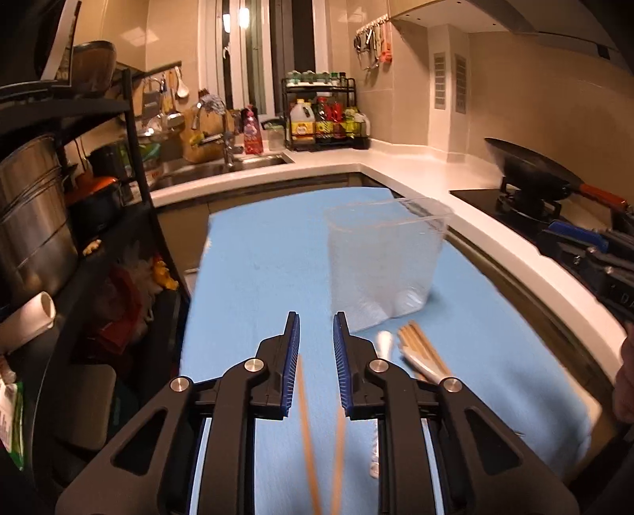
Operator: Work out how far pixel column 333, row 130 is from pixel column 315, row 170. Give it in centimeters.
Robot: 49.1 cm.
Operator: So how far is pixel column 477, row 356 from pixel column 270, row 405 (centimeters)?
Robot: 30.4 cm.
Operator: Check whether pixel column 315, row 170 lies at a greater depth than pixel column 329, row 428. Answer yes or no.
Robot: Yes.
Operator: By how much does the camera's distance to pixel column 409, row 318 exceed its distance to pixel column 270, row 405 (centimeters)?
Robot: 25.7 cm.
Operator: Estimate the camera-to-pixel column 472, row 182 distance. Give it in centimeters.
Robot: 71.4 cm.
